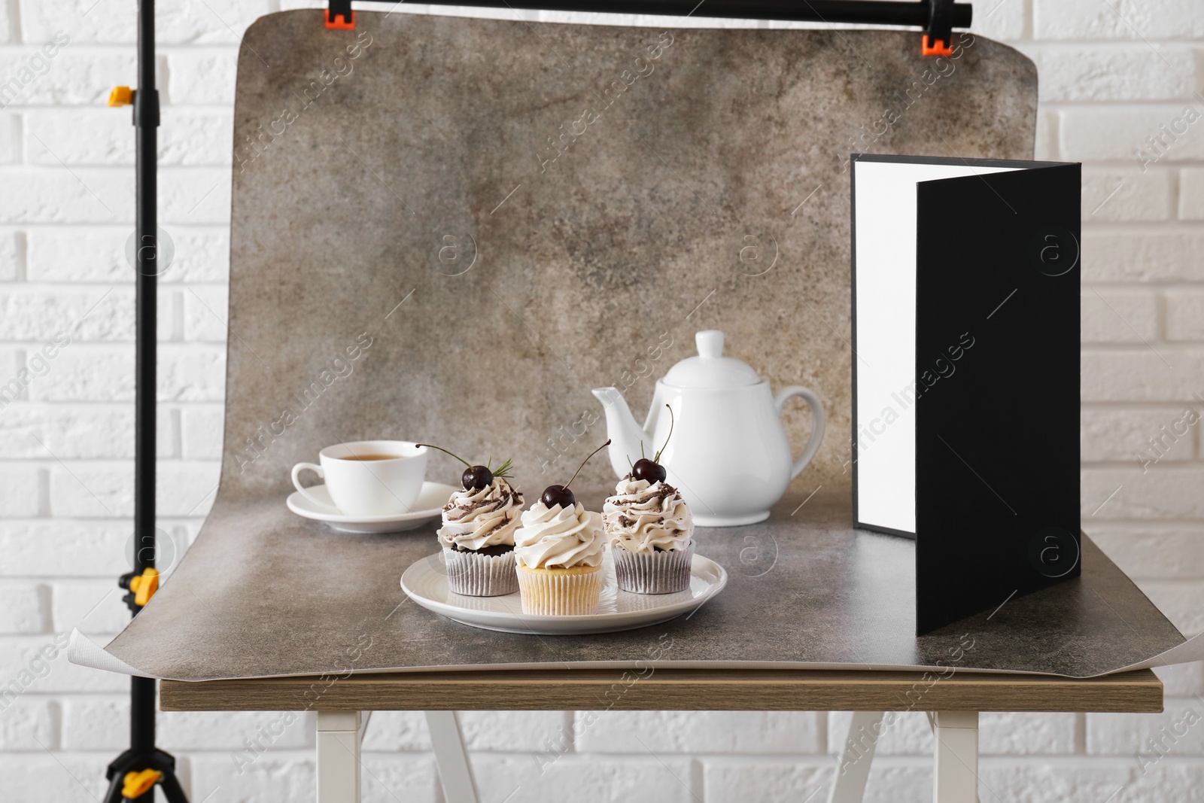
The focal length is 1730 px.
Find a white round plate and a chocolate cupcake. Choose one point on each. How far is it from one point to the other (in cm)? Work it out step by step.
White round plate: at (603, 620), depth ≈ 124.3 cm
Chocolate cupcake: at (649, 536), depth ≈ 132.2 cm
Gap in the image plane ≈ 6.5 cm
Depth gap = 132.2 - 124.3 = 7.9 cm
Straight-line distance = √(gap in the image plane² + depth gap²) = √(6.5² + 7.9²) = 10.2 cm
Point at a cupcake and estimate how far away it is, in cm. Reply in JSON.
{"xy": [560, 554], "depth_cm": 129.1}
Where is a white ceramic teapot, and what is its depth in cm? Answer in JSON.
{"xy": [714, 436], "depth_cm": 152.2}
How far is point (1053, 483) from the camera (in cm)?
134.5
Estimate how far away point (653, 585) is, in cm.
133.3
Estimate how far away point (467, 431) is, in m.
1.76
